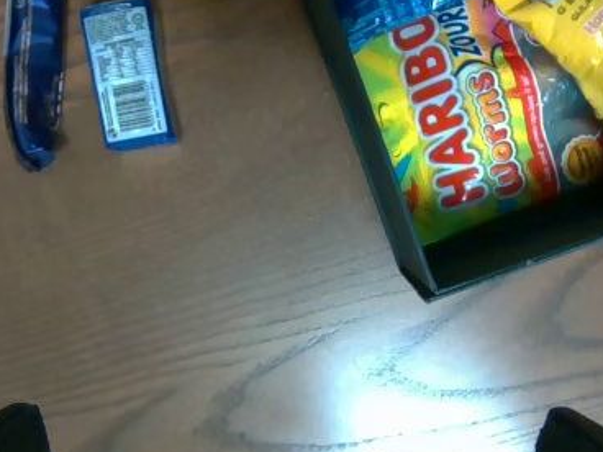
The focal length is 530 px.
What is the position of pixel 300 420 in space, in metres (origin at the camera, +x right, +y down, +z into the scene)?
(-0.001, 0.120, 0.324)

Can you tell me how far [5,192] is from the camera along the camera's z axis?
1.049ft

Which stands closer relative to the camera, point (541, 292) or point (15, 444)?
point (15, 444)

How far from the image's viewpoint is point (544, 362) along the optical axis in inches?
12.43

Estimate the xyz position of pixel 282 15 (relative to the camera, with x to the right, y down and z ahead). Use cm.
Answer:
(-1.1, -11.9, 30.5)

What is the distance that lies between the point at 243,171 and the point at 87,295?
4.88 inches

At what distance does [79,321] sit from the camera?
0.33 meters

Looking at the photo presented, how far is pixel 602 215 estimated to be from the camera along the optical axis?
0.846 feet

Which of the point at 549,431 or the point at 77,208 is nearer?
the point at 549,431

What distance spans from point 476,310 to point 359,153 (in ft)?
0.38

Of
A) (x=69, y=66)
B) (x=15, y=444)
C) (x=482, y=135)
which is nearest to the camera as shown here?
(x=15, y=444)

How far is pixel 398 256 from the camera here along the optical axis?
11.89 inches

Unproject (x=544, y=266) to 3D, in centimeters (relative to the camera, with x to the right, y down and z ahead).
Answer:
(14.1, 2.3, 31.1)

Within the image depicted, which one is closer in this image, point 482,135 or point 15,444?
point 15,444

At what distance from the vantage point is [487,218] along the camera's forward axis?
0.29 meters

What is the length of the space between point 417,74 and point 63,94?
0.671ft

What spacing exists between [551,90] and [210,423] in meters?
0.27

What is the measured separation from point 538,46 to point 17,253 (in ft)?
1.05

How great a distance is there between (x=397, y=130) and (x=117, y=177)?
0.17 m

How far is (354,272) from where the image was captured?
315 millimetres

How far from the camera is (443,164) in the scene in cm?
29.3

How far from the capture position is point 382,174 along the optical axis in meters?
0.26

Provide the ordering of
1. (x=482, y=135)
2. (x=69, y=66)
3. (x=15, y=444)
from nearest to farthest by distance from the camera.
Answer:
(x=15, y=444), (x=482, y=135), (x=69, y=66)
